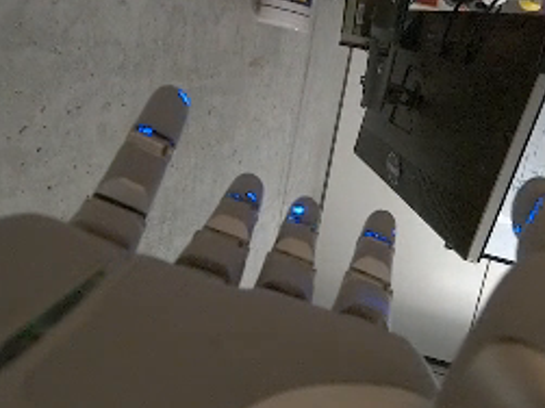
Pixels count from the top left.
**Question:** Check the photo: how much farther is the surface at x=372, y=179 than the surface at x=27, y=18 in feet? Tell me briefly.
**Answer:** Estimated 5.9 feet.

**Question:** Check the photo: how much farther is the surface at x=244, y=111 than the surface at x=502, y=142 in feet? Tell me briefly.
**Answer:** Estimated 1.4 feet.

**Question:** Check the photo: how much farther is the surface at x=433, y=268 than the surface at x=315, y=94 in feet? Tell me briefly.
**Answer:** Estimated 1.8 feet.

